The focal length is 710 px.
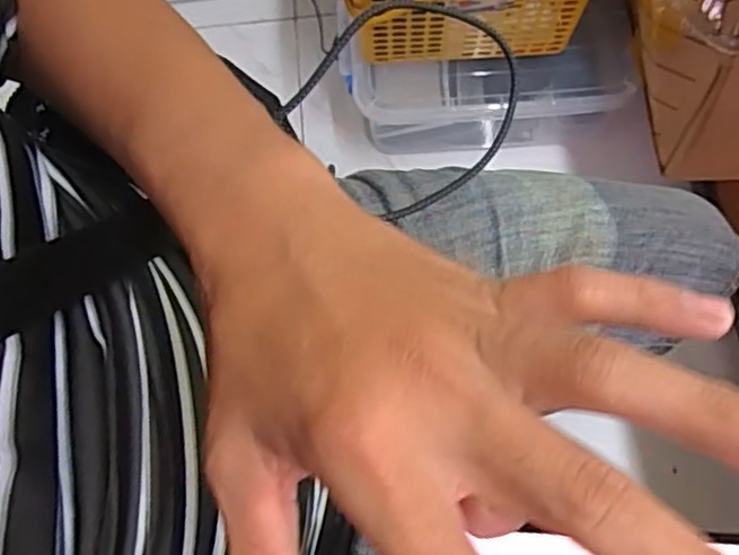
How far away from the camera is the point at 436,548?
0.551 ft

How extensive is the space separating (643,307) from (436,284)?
5.7 centimetres

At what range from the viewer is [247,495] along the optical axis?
20.3cm

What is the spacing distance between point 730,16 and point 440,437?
0.726 m

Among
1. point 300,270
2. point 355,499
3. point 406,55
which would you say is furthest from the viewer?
point 406,55

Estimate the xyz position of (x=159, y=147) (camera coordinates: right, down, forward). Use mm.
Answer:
(-72, -46, 243)

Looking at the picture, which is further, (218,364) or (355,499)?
(218,364)

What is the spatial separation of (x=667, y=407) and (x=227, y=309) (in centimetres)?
12.1

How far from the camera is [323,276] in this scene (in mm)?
201

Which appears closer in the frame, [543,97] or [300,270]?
[300,270]

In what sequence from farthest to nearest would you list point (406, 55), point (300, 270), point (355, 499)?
point (406, 55), point (300, 270), point (355, 499)

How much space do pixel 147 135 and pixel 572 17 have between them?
0.780 m

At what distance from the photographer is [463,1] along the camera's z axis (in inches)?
32.14

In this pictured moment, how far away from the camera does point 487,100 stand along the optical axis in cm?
96.0

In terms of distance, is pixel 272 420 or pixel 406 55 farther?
pixel 406 55

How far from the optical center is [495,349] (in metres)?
0.183

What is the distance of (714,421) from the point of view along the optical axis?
151 millimetres

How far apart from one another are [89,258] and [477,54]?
2.540ft

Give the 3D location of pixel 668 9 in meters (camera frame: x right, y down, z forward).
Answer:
(0.333, -0.298, 0.744)

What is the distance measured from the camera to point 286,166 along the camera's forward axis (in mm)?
234

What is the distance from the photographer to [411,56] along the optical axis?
95.4 centimetres

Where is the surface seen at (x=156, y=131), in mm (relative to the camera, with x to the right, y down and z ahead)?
(-75, -52, 247)
